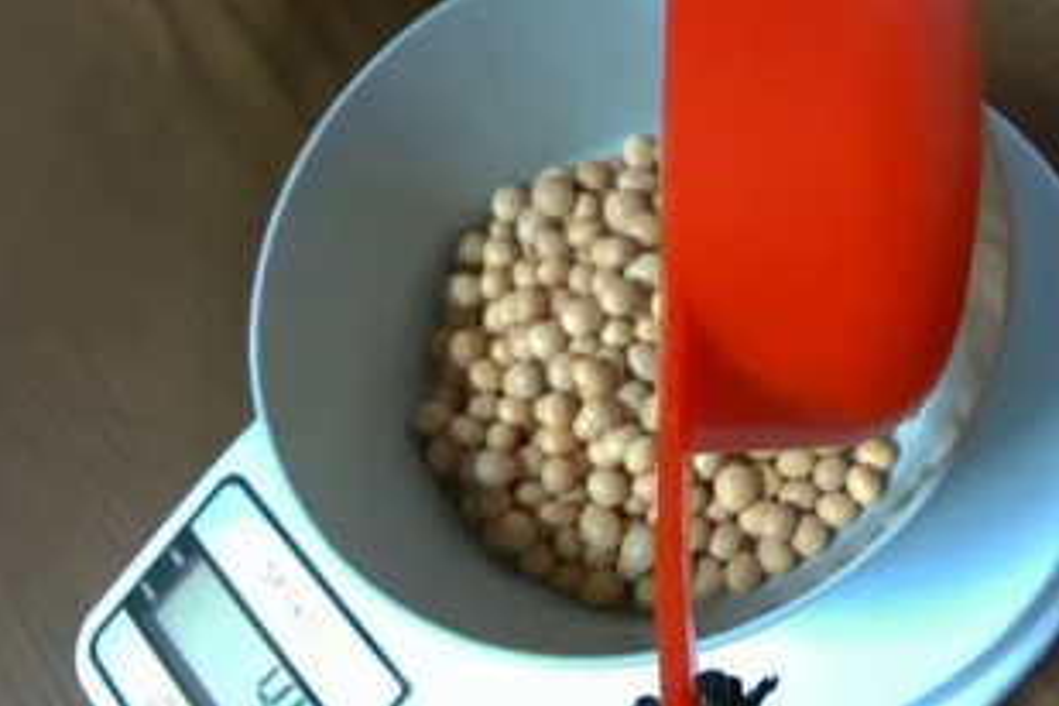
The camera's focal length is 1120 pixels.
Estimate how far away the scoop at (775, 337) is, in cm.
11.3
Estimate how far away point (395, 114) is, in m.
0.196
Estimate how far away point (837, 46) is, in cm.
10.6
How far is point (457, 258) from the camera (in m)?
0.214
